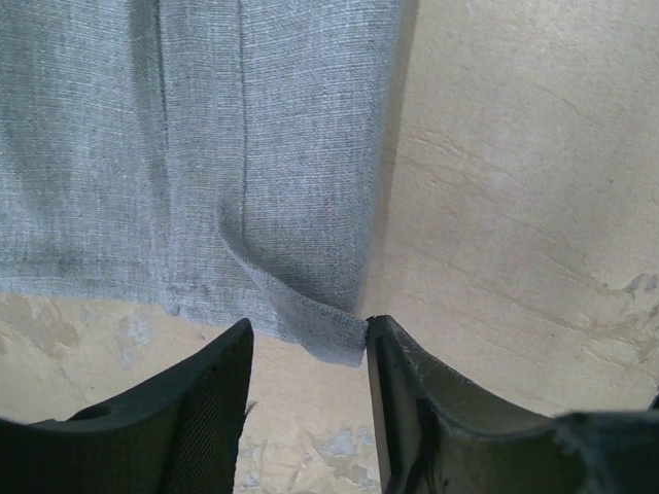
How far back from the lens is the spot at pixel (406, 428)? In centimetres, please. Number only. 9
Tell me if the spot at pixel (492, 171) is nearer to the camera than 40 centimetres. Yes
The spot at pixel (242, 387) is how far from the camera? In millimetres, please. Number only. 126
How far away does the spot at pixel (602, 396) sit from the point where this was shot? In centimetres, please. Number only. 22
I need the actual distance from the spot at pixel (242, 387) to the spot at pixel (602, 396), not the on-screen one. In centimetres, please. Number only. 19
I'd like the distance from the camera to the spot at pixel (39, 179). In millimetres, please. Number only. 162
